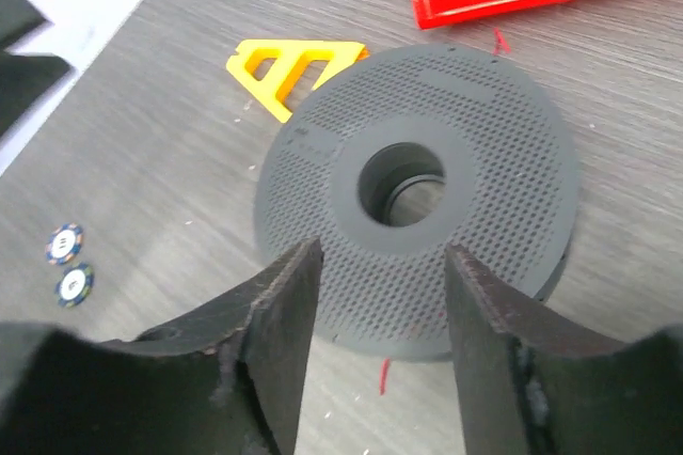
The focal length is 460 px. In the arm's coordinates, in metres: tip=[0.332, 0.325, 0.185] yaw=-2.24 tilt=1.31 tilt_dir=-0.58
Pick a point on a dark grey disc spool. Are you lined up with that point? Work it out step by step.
Dark grey disc spool: pixel (432, 113)
Going straight down, the gripper lands at: (467, 328)
Error right in the picture ≈ -0.003 m
Error up in the picture ≈ 0.120 m
Picture right, in the arm's axes = (cos(yaw), sin(yaw)) = (cos(-2.24), sin(-2.24)) = (-0.620, -0.784)
Picture up, in the arm's axes = (-sin(yaw), cos(yaw)) = (0.784, -0.620)
Move = error right × picture right + error up × picture up = -0.003 × (-0.620, -0.784) + 0.120 × (0.784, -0.620) = (0.096, -0.072) m
New position = tip + move = (0.332, 0.325) + (0.096, -0.072) = (0.428, 0.253) m
Length of the move = √(0.096² + (-0.072)²) = 0.120 m
Lined up (within 0.02 m)? 0.120 ≥ 0.02, so no
